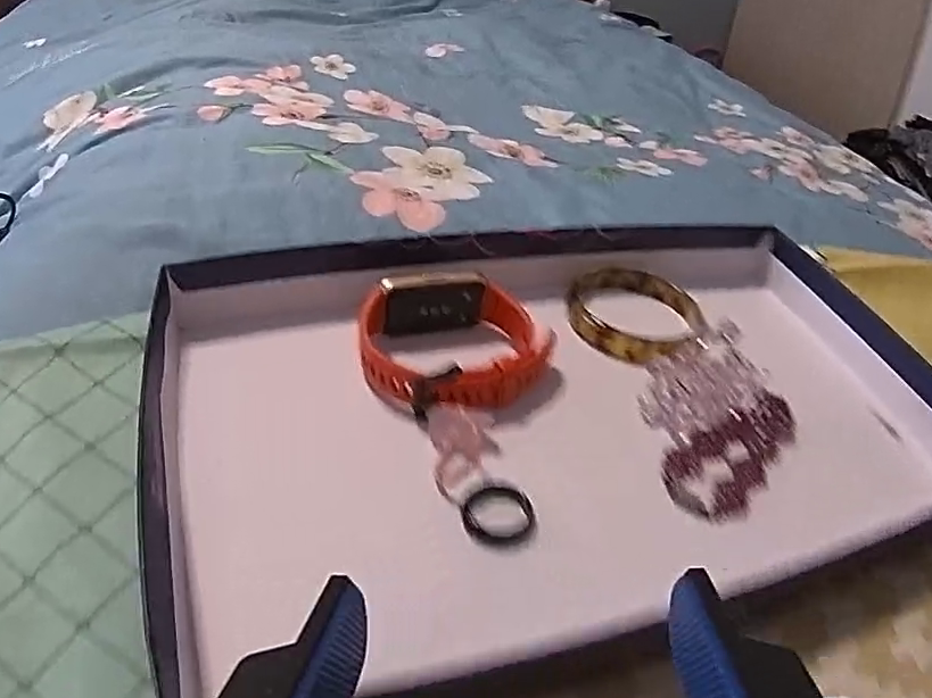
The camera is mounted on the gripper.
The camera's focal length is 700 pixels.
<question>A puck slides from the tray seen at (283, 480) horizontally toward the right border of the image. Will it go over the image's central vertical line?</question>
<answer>yes</answer>
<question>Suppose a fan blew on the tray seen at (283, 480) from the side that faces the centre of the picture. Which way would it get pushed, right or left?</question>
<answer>left</answer>
